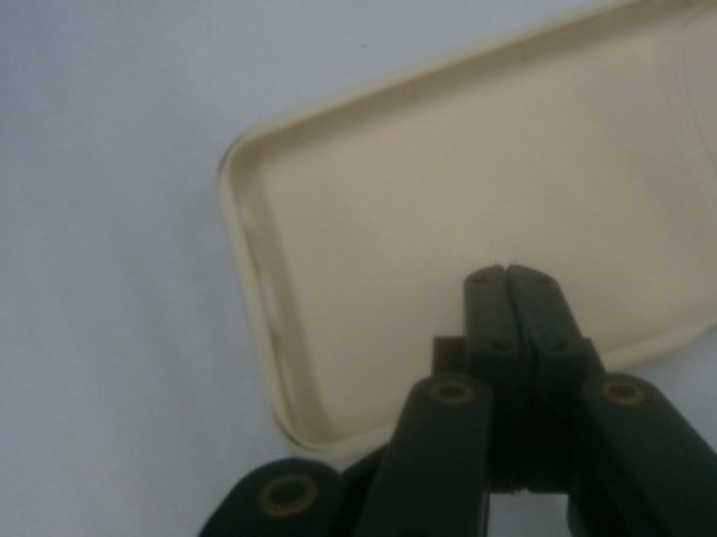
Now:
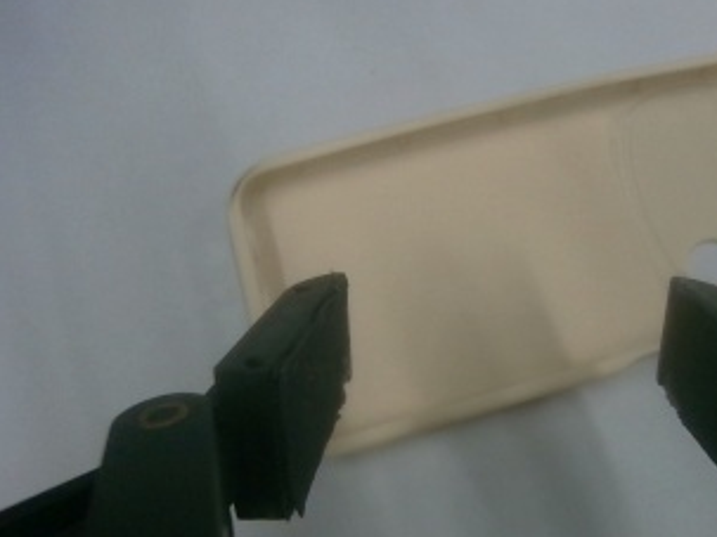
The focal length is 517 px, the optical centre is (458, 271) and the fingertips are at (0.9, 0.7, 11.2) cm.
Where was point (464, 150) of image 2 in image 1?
[481, 99]
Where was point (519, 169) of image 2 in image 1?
[547, 114]
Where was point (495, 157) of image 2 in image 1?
[518, 103]
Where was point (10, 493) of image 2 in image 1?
out of view
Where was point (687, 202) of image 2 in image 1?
out of view
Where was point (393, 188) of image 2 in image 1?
[402, 148]
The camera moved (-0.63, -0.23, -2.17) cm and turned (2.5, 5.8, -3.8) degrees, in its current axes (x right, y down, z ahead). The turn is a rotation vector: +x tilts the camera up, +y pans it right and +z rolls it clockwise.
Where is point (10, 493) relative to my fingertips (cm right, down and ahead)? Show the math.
Same point in image 1: out of view, so can't triangulate
Depth by eye: about 12.8 cm
Right of the camera = (x - centre x) * depth / focal length = (10 - 458) * 12.8 / 517 = -11.1 cm
Down from the camera = (y - centre y) * depth / focal length = (493 - 271) * 12.8 / 517 = 5.5 cm
Offset = (right, down, depth) - fingertips = (-11.1, 5.5, 12.8) - (0.9, 0.7, 11.2) = (-12.0, 4.8, 1.6) cm
Between the fingers? no
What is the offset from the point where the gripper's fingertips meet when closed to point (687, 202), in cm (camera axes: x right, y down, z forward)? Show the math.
Same point in image 1: out of view, so can't triangulate
Depth by eye: about 14.9 cm
Right of the camera = (x - centre x) * depth / focal length = (687 - 458) * 14.9 / 517 = 6.6 cm
Down from the camera = (y - centre y) * depth / focal length = (202 - 271) * 14.9 / 517 = -2.0 cm
Offset = (right, down, depth) - fingertips = (6.6, -2.0, 14.9) - (0.9, 0.7, 11.2) = (5.7, -2.7, 3.7) cm
Between the fingers? no
